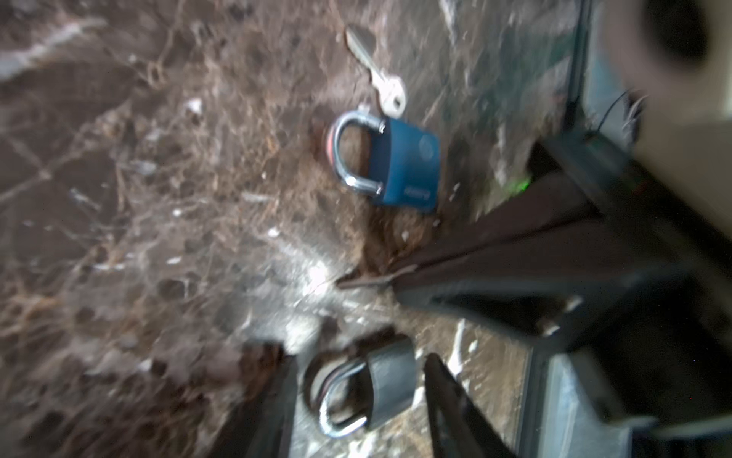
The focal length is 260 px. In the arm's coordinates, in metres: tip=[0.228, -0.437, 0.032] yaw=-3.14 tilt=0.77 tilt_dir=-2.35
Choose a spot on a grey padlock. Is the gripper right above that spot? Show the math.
Grey padlock: pixel (390, 381)
Spot straight below the gripper: (332, 351)
Gap right in the picture ≈ 0.022 m
Gap up in the picture ≈ -0.013 m
Picture right, in the arm's axes = (cos(yaw), sin(yaw)) = (cos(-3.14), sin(-3.14)) = (-1.000, -0.002)
Picture up, in the arm's axes = (-sin(yaw), cos(yaw)) = (0.002, -1.000)
Move = gap right * picture right + gap up * picture up = 0.022 * (-1.000, -0.002) + (-0.013) * (0.002, -1.000) = (-0.022, 0.013) m
Target = tip + move = (0.228, -0.437) + (-0.022, 0.013) = (0.206, -0.424) m
Distance to move = sqrt((-0.022)^2 + 0.013^2) = 0.026 m
Lined up (within 0.02 m)? 0.026 >= 0.02, so no
